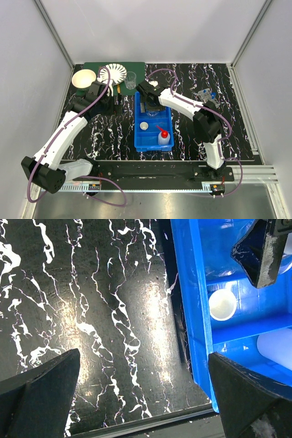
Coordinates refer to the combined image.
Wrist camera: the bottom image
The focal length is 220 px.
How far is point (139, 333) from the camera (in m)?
0.347
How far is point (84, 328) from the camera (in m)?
0.331
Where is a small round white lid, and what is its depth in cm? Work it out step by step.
Pixel: (221, 305)
Edges: (222, 288), (222, 320)
Span in pixels = 320 - 288 = 32 px
Physical span ≈ 4.6 cm
Distance from the camera = focal length * physical span / span in pixels = 220 * 4.6 / 32 = 31.6 cm
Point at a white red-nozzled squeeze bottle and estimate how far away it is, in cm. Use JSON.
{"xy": [290, 350], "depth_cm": 30.6}
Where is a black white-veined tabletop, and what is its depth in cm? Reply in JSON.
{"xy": [79, 274], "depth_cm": 31.4}
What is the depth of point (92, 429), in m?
0.366
